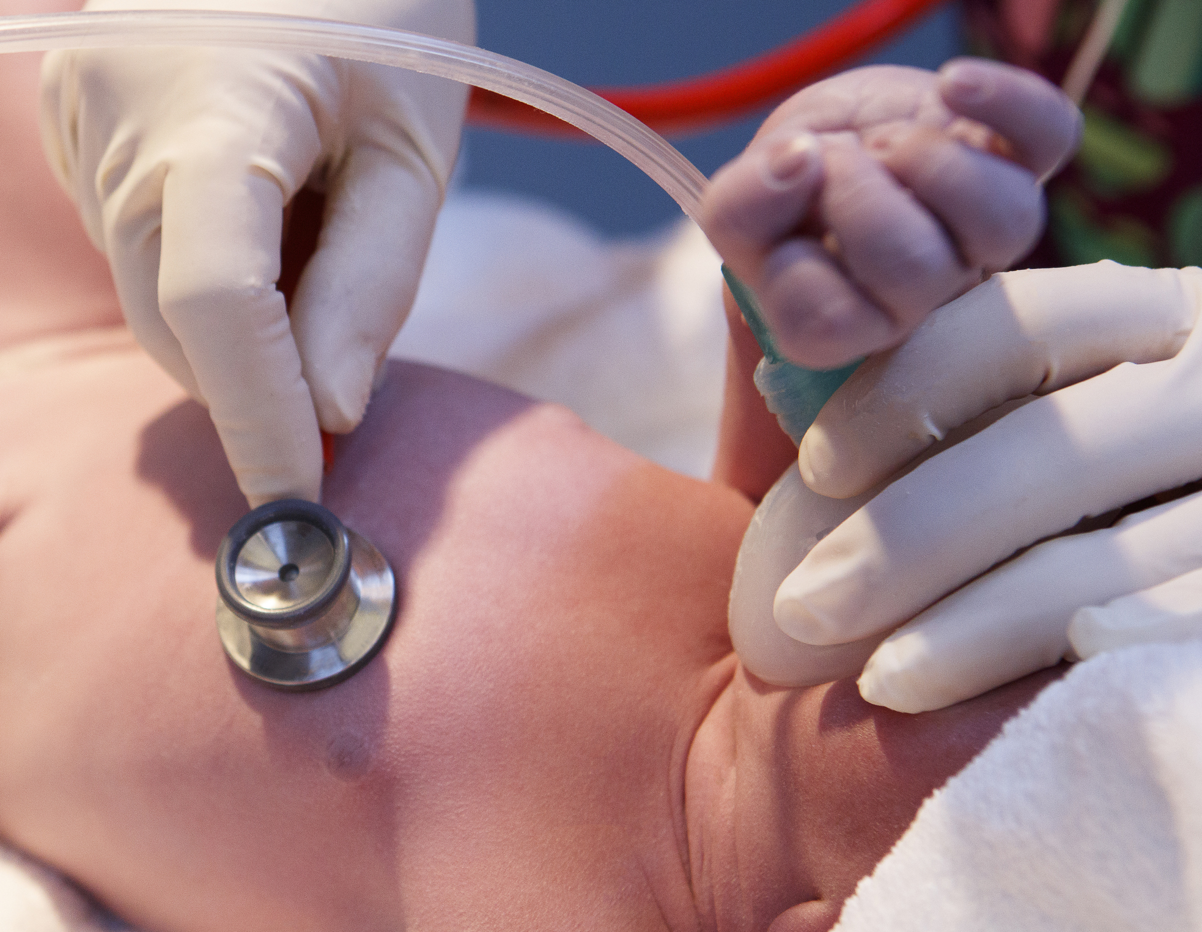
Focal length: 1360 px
Question: Tell me which of the spot at x=8, y=689 and the spot at x=1036, y=575 is more distant from the lens.
[A] the spot at x=1036, y=575
[B] the spot at x=8, y=689
Answer: [B] the spot at x=8, y=689

Question: Tell me how far into the scene the stethoscope chest piece sits, measured from the camera.
[A] 198 centimeters
[B] 22 centimeters
[C] 45 centimeters
[D] 95 centimeters
Answer: [B] 22 centimeters

Question: What's the 3D distance the spot at x=8, y=689 to the stethoscope chest piece seen at x=301, y=597?
[A] 7 centimeters
[B] 12 centimeters
[C] 22 centimeters
Answer: [A] 7 centimeters

Question: What is the direct line distance between the spot at x=62, y=587 and the spot at x=424, y=18?
[A] 38 centimeters
[B] 12 centimeters
[C] 22 centimeters
[D] 7 centimeters
Answer: [B] 12 centimeters

